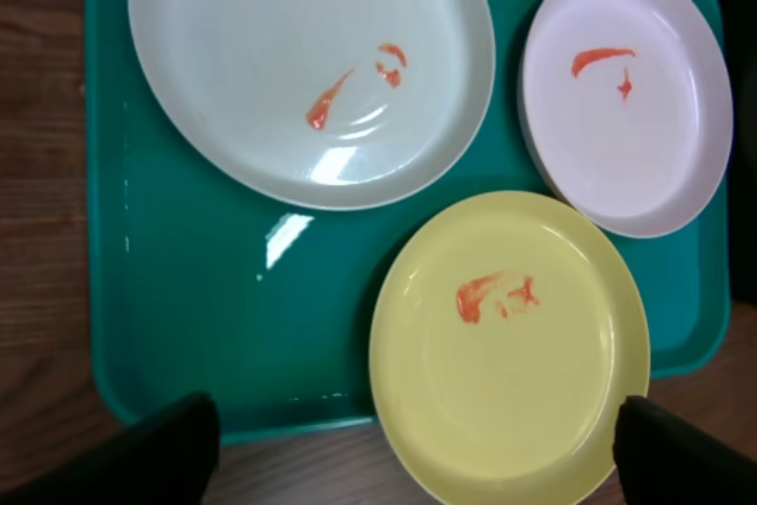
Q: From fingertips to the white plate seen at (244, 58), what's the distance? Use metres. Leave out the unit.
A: 0.210
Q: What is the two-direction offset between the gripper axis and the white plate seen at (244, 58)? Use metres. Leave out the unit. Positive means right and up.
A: [-0.088, 0.060]
